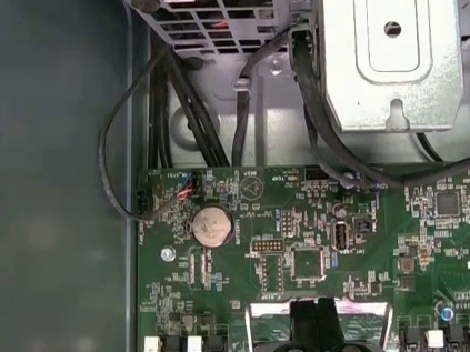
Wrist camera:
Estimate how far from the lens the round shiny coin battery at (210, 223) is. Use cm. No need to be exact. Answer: Roughly 22 centimeters
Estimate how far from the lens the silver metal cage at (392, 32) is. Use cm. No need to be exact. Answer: Roughly 16 centimeters
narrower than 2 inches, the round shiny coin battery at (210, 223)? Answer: Yes
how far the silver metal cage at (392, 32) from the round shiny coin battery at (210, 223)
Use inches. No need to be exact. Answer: Roughly 5 inches
